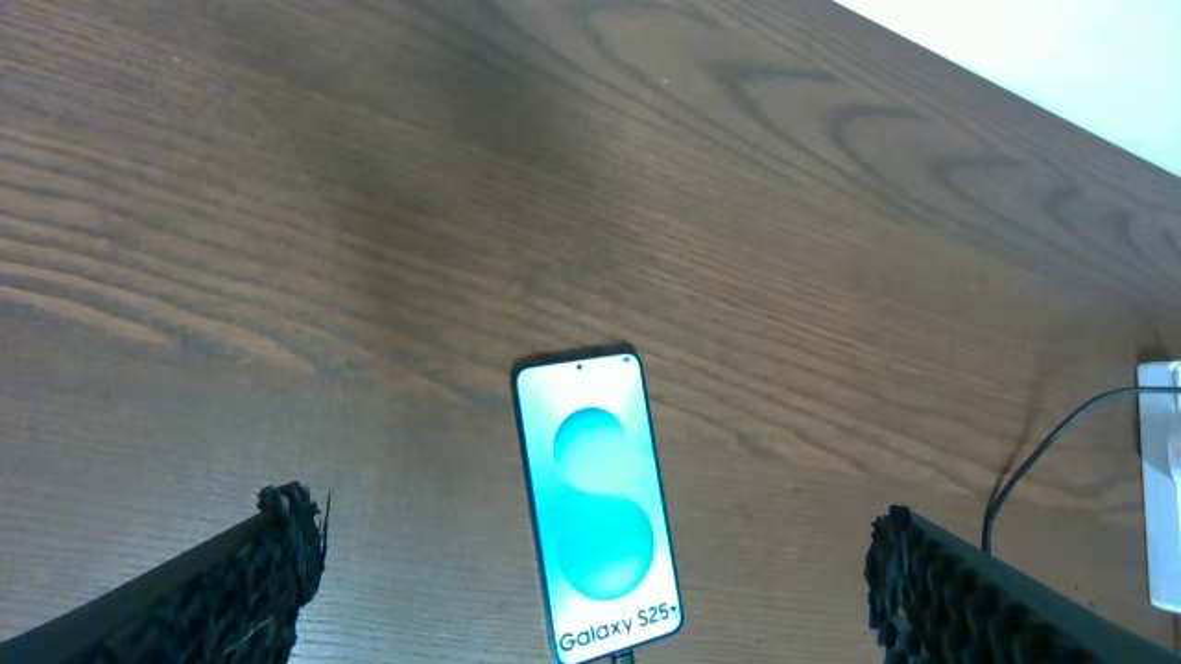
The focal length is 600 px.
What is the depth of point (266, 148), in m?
0.30
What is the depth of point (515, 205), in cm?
33.8
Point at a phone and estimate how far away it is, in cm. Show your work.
Location: (580, 393)
Edges: (531, 514), (660, 492)
Size in the image = √((660 − 531)² + (514 − 492)²) = 131 px
True size ≈ 7.3 cm
Distance from the camera = focal length × true size / size in the image = 600 × 7.3 / 131 = 33.4 cm
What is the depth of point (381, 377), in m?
0.30
